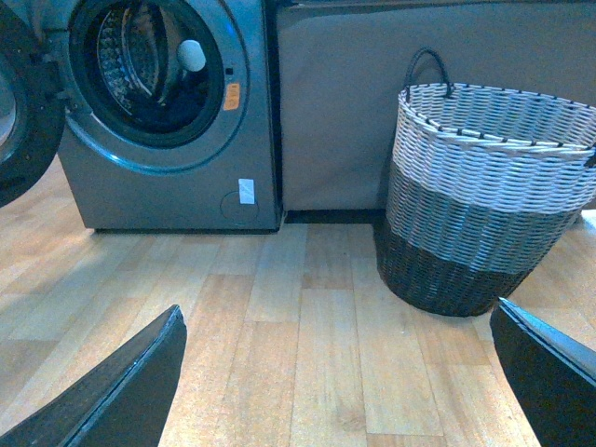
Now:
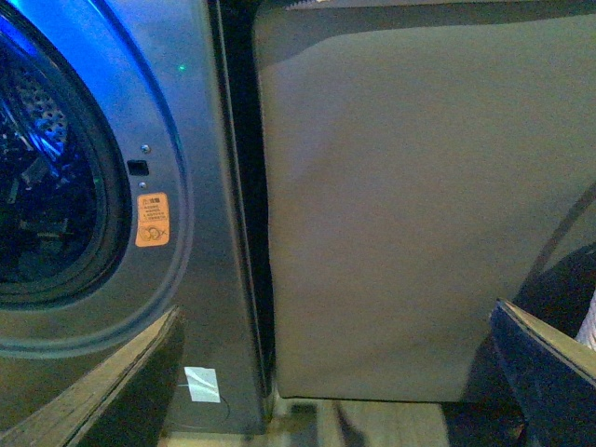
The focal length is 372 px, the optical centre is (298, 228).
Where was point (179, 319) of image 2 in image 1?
on the gripper
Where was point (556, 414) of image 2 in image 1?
on the gripper
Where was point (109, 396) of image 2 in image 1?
on the gripper
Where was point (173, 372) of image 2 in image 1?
on the gripper
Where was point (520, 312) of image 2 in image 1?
on the gripper
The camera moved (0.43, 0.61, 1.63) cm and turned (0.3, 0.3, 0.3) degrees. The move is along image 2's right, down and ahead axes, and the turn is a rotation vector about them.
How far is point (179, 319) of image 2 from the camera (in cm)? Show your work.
Same point in image 1: it moves with the camera, so can't triangulate
Estimated depth ≈ 9.8 cm
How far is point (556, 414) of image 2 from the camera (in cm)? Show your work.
Same point in image 1: it moves with the camera, so can't triangulate
Estimated depth ≈ 7.7 cm
